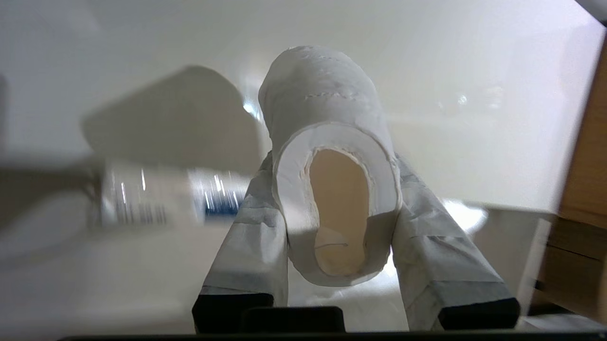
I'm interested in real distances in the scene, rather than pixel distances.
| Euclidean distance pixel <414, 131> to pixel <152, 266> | 40.1 cm. |
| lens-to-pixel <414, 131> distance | 36.6 cm. |
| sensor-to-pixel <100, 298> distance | 41.6 cm. |
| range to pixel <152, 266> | 43.8 cm. |
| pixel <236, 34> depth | 25.6 cm. |
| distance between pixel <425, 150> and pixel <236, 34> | 25.7 cm. |
